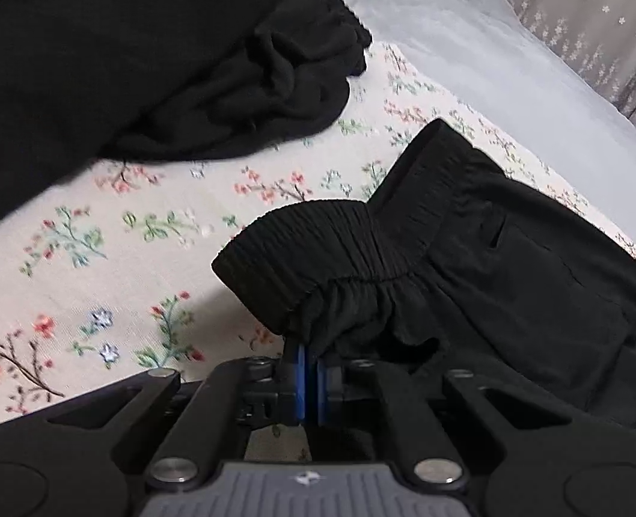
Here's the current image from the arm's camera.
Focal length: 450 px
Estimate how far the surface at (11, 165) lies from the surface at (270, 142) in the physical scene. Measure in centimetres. 18.1
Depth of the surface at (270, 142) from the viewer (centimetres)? 31.5
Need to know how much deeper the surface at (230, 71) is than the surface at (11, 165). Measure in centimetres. 8.3
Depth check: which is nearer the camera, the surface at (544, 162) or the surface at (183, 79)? surface at (183, 79)
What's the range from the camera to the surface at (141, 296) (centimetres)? 20.8
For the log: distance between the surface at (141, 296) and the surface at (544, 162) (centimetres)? 48.9
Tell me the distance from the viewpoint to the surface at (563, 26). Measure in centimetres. 163.2
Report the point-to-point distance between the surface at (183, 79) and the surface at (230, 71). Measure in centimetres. 3.9
